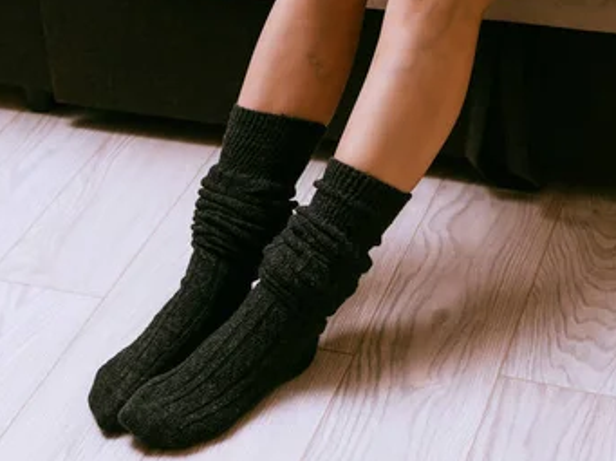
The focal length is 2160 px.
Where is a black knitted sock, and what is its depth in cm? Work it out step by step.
Pixel: (215, 248)
Opposite edges: (107, 432), (295, 118)
Apparent size = √((295 - 107)² + (432 - 118)²) = 366 px
Real size ≈ 39.0 cm
Depth = focal length · real size / apparent size = 2160 · 39.0 / 366 = 230.2 cm
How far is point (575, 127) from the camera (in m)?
2.526
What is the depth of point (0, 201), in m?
2.620
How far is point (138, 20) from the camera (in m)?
2.663
